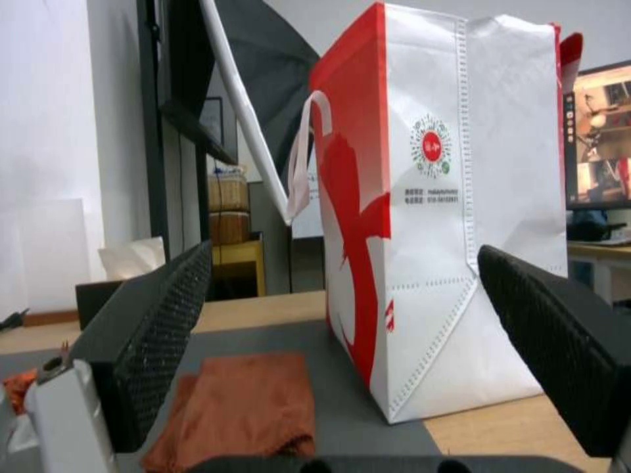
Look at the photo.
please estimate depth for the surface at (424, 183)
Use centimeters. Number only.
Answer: 29.4
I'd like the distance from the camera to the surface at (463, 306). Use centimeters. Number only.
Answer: 30.7
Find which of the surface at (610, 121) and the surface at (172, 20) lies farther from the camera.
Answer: surface at (610, 121)
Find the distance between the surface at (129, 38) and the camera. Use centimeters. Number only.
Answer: 101.1
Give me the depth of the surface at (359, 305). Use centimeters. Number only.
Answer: 34.8
